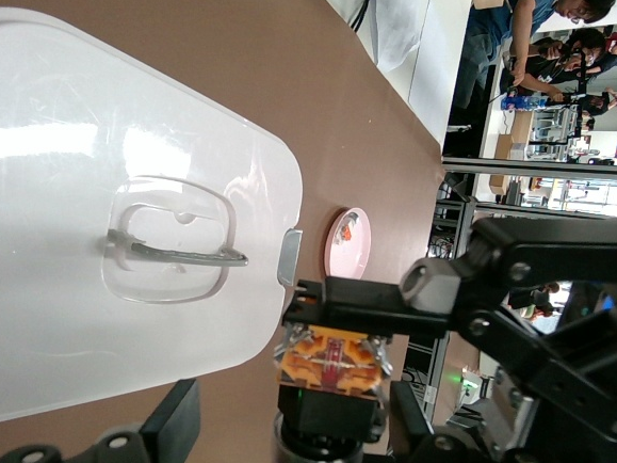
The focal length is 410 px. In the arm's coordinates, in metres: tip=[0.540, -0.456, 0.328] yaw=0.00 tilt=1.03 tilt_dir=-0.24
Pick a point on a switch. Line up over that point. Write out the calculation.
Switch: at (333, 410)
Going straight down, the gripper lands at: (289, 408)
Error right in the image ≈ 0.010 m
Error up in the image ≈ -0.002 m
Image right, in the arm's axes = (cos(yaw), sin(yaw)) = (cos(0.00), sin(0.00)) = (1.000, 0.000)
Image up, in the arm's axes = (-sin(yaw), cos(yaw)) = (0.000, 1.000)
Move = error right · image right + error up · image up = 0.010 · (1.000, 0.000) + (-0.002) · (0.000, 1.000) = (0.010, -0.002) m
Target = tip + move = (0.540, -0.456) + (0.010, -0.002) = (0.550, -0.458) m
Distance to move = √(0.010² + (-0.002)²) = 0.010 m
Lined up before the move (within 0.02 m)? 0.010 < 0.02, so yes
